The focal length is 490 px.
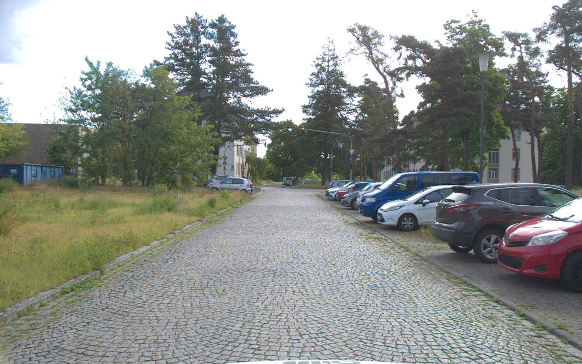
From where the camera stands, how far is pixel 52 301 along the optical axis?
6325 millimetres

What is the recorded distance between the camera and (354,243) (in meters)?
12.6

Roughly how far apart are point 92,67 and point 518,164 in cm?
6542

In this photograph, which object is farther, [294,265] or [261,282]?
[294,265]

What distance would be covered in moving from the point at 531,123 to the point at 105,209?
6153cm

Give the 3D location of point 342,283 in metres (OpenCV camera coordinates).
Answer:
(0.72, 1.53, 7.54)

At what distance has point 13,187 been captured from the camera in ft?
93.1

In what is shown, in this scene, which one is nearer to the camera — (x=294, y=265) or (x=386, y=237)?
(x=294, y=265)

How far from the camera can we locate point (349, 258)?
9.88 meters

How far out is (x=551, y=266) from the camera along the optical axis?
7400 mm

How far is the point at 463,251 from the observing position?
1151cm

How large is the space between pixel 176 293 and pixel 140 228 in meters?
6.73

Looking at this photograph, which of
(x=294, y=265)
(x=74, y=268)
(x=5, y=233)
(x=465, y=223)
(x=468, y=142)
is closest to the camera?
(x=74, y=268)

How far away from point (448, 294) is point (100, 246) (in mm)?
6322

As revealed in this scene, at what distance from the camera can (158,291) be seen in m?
6.81

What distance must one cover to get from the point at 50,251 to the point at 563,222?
8.55m

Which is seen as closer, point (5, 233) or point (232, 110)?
point (5, 233)

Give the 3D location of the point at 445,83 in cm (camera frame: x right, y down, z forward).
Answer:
(1322, -803, 4331)

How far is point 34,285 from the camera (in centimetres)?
664

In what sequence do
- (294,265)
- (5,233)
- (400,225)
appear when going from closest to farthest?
(294,265)
(5,233)
(400,225)

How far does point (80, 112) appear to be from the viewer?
38.7 metres

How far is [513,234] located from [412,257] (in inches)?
126

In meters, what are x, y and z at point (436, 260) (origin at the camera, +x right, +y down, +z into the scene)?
(2.98, 1.64, 10.38)
